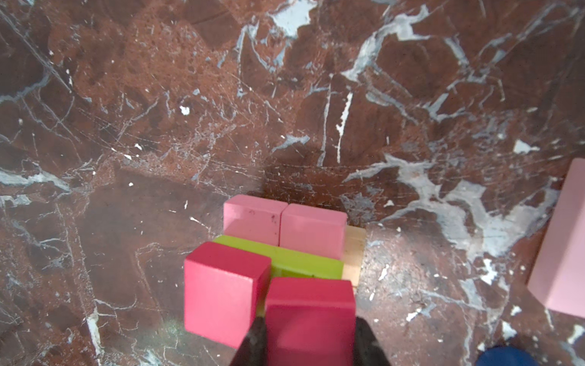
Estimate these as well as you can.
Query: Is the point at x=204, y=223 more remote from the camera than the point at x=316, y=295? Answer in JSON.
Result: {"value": true}
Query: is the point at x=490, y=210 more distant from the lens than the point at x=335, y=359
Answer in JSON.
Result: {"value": true}
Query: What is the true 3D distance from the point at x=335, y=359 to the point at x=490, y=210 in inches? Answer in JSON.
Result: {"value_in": 4}
